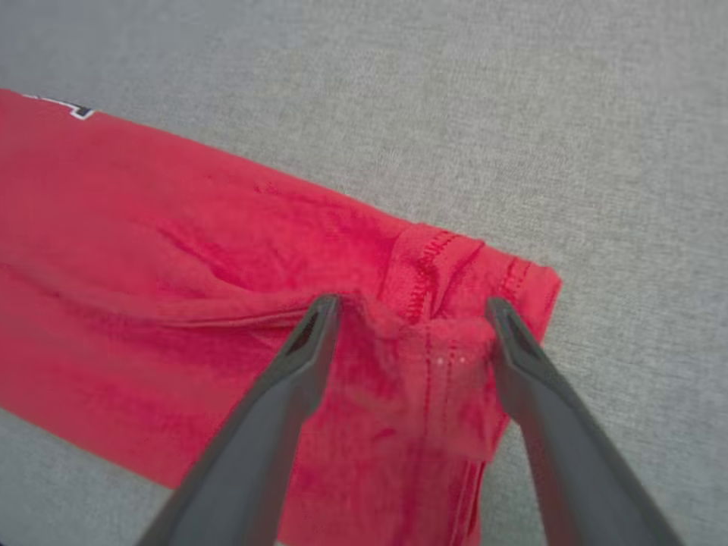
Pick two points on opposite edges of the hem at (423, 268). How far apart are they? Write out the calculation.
Actual size ≈ 2.7 cm
Edge pixels: (393, 248), (455, 289)
Apparent size = √((455 − 393)² + (289 − 248)²) = 74 px
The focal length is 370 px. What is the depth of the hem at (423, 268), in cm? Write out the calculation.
Depth = focal length × actual size ÷ apparent size = 370 × 2.7 ÷ 74 = 13.5 cm
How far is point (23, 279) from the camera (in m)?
0.167
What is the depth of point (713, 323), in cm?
13.2
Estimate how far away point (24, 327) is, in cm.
16.2
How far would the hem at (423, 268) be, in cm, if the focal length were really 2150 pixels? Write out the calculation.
Depth = focal length × actual size ÷ apparent size = 2150 × 2.7 ÷ 74 = 78.4 cm
